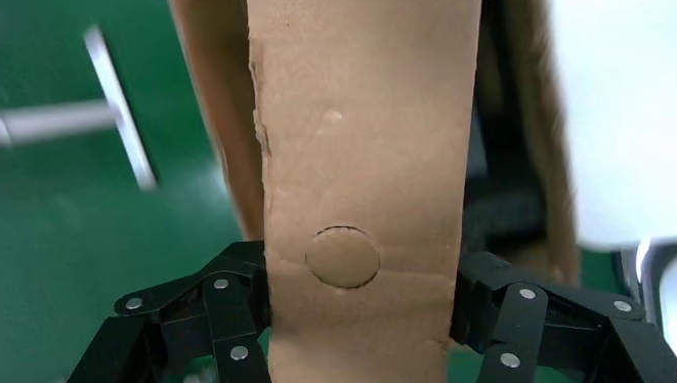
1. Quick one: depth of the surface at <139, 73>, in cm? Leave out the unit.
112.0
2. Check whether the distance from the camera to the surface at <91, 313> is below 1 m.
No
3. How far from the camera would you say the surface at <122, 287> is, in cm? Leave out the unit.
141.9
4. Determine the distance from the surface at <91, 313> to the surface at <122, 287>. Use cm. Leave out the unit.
20.9
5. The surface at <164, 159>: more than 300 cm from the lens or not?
No
